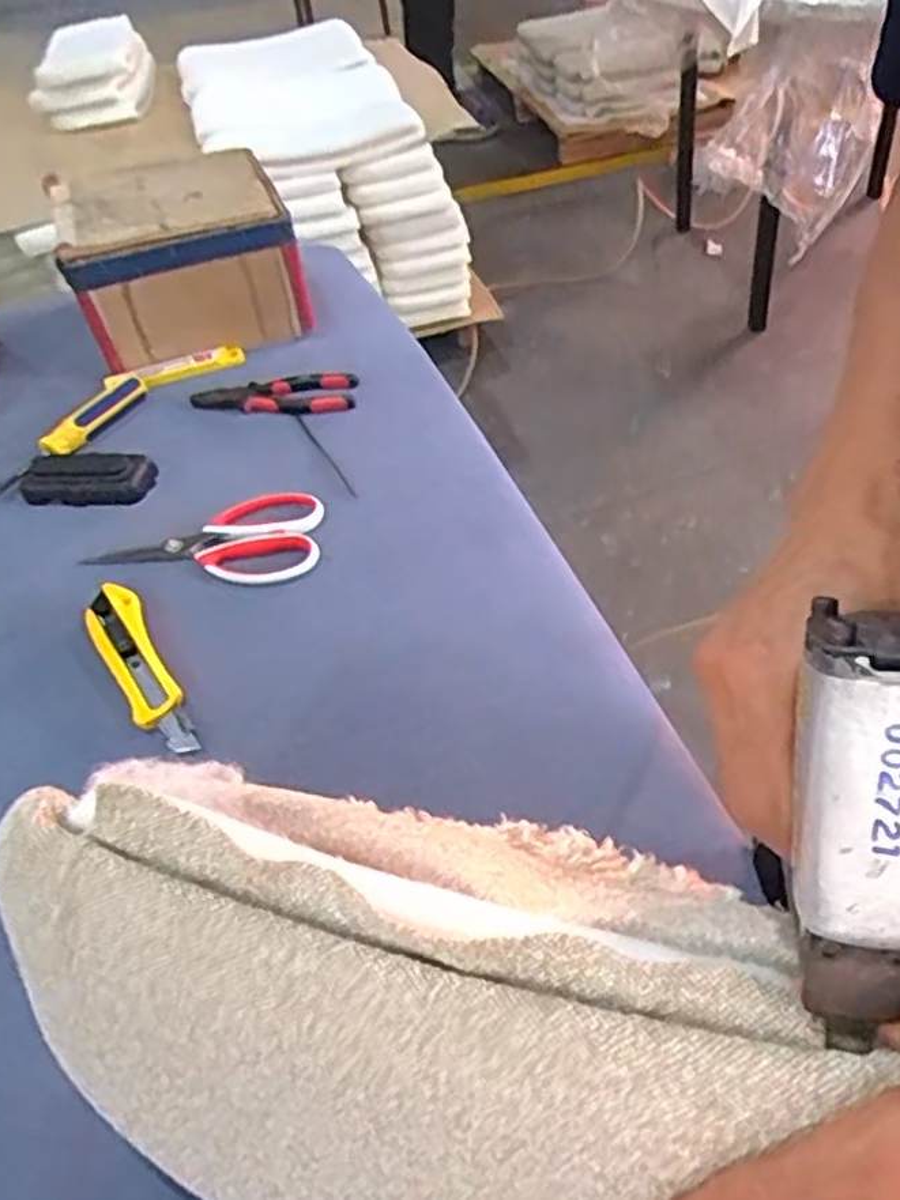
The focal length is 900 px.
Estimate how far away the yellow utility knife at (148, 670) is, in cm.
63.3
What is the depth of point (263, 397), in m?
0.863
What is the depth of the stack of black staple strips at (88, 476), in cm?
78.2
